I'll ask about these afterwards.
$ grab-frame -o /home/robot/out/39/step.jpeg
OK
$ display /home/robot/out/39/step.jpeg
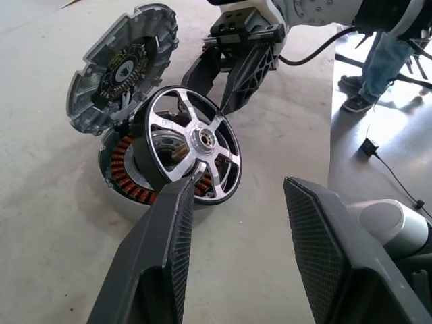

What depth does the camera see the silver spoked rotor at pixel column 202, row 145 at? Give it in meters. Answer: 0.180 m
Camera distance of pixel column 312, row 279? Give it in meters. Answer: 0.075 m
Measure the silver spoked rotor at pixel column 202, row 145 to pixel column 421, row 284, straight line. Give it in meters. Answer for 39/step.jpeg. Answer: 0.271 m
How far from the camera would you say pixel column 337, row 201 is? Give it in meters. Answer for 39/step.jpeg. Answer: 0.076 m
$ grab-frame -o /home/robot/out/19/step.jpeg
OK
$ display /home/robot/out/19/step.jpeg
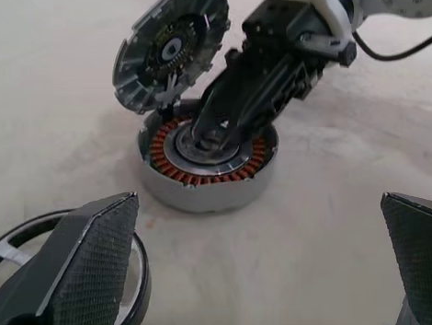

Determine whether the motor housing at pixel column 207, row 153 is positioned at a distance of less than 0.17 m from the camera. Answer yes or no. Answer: no
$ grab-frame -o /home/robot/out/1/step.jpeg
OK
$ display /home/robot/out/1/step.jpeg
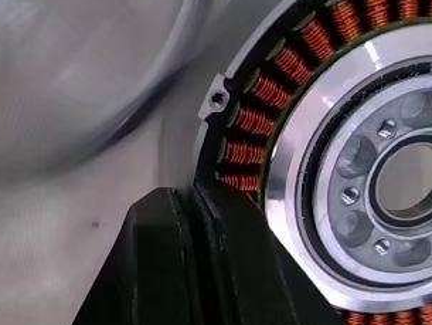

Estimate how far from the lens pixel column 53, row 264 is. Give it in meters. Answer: 0.125 m
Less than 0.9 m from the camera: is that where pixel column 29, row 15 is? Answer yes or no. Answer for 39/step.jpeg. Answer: yes
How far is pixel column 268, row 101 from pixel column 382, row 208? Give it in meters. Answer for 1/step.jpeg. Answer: 0.034 m
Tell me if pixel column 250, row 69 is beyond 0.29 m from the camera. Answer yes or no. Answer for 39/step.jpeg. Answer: no
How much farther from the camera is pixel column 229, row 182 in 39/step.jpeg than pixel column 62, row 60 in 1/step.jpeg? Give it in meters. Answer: 0.083 m
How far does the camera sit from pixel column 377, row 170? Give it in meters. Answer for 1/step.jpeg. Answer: 0.111 m
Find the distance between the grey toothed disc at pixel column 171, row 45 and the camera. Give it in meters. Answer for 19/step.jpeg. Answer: 0.226 m
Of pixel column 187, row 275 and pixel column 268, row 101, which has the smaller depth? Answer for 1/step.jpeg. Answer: pixel column 187, row 275
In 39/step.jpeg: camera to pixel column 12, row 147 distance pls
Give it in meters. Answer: 0.213 m
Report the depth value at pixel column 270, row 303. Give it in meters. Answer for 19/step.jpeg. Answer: 0.193 m
